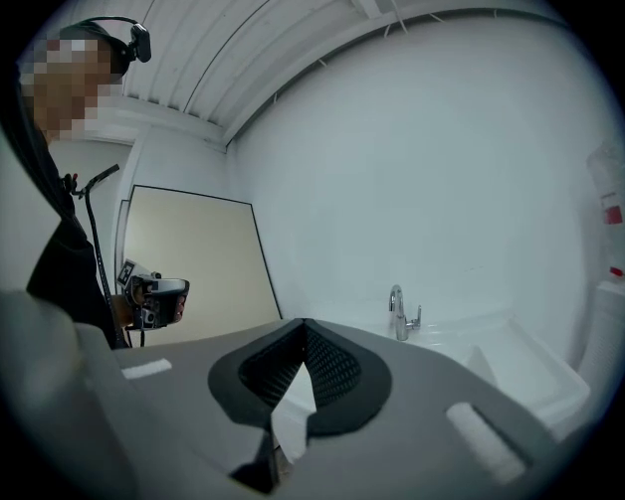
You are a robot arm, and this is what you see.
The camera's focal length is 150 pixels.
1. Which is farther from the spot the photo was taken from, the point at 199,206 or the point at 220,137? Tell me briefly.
the point at 220,137
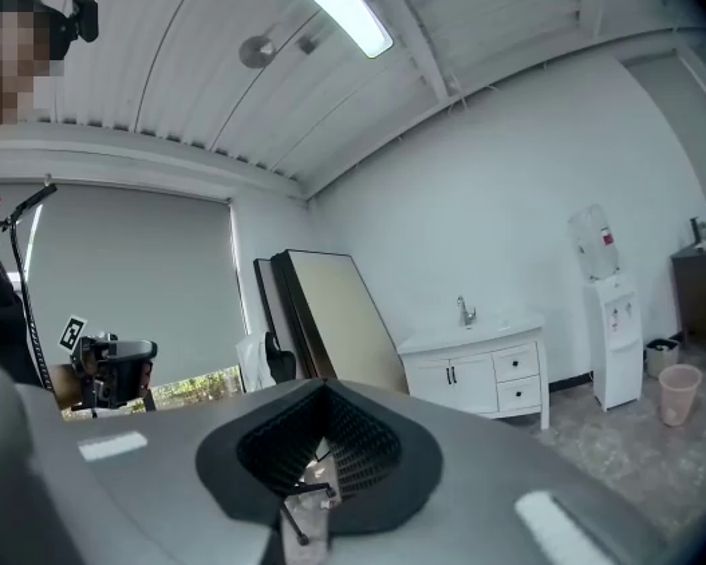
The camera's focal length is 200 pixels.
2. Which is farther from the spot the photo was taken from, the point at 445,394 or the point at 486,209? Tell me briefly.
the point at 486,209
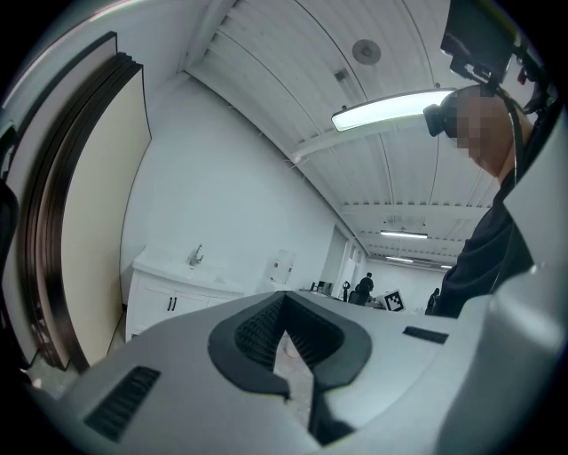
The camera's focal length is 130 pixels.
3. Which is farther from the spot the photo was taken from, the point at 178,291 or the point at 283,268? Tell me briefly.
the point at 283,268
